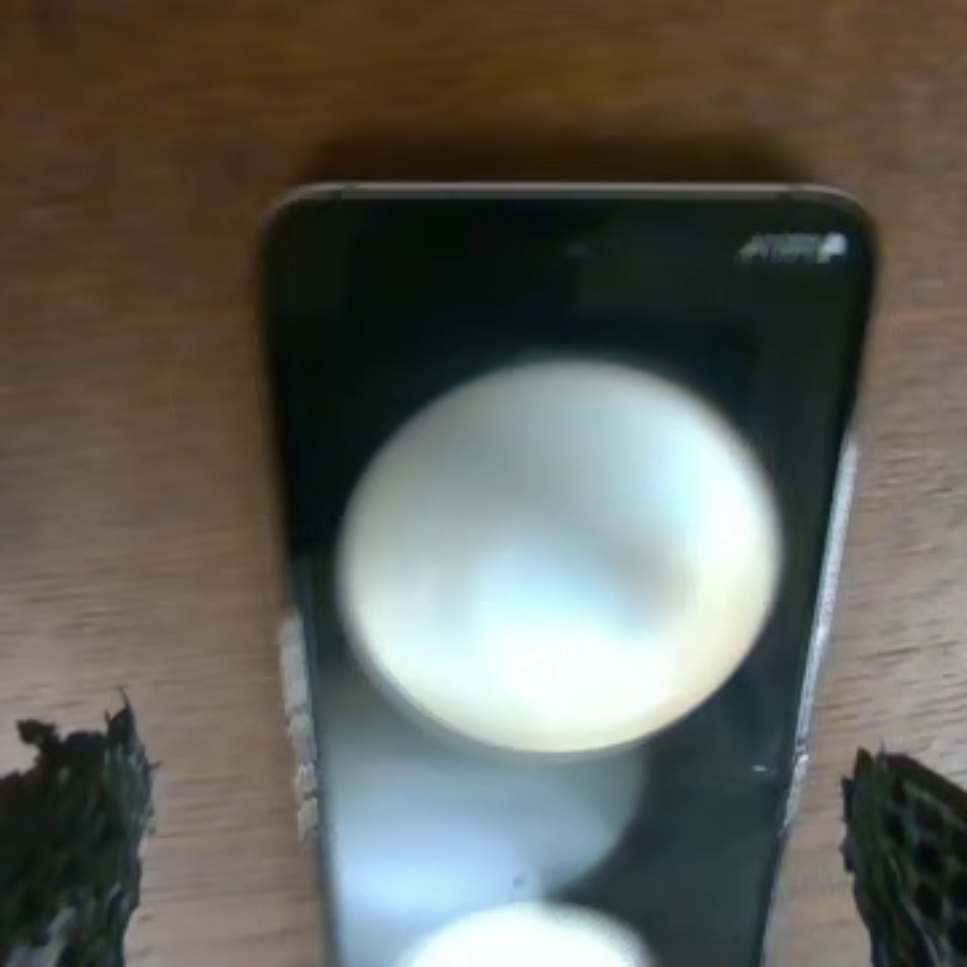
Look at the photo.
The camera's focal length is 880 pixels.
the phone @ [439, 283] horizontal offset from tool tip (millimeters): 8 to the left
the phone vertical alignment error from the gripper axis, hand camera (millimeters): 48 up
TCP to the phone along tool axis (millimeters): 32
